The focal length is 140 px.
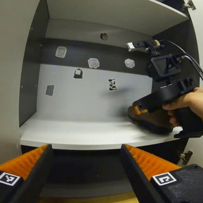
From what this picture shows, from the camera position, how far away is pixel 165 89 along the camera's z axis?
0.766 ft

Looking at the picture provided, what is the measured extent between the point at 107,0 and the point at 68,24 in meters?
0.201

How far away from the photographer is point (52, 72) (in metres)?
0.450

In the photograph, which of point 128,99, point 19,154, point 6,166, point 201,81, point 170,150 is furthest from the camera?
point 128,99

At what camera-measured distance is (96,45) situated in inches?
18.86

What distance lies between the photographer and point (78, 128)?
0.349m

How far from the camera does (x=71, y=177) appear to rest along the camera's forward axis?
1.140ft

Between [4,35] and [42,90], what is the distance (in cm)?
36.0

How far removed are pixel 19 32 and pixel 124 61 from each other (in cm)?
44.5

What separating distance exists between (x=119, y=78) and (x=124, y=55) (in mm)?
113

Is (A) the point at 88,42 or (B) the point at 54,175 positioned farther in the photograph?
(A) the point at 88,42

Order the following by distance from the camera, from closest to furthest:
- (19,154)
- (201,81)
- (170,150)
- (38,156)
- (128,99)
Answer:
1. (38,156)
2. (19,154)
3. (201,81)
4. (170,150)
5. (128,99)

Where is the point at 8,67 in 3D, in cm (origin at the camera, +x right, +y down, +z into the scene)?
(-12.3, -5.0, 14.2)

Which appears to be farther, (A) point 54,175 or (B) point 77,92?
(B) point 77,92

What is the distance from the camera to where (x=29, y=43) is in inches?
9.97

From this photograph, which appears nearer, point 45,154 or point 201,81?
point 45,154

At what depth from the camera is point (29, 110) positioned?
35.9cm

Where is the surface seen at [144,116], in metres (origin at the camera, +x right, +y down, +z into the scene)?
(0.124, 0.050, 0.373)

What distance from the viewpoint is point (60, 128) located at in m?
0.326

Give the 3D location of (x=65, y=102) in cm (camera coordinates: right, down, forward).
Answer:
(-13.2, 0.5, 48.6)

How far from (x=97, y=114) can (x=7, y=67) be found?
1.382 feet

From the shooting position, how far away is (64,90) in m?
0.475

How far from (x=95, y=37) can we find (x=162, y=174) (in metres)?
0.529
